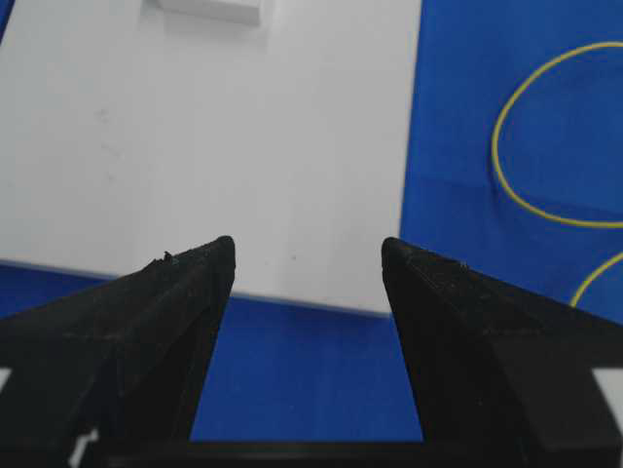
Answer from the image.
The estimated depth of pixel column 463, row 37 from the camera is 14 inches.
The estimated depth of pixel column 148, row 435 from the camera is 5 inches.
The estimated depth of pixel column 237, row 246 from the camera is 12 inches.
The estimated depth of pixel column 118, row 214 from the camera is 12 inches.
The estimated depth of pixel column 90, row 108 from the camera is 12 inches.
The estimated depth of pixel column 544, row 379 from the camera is 3 inches.
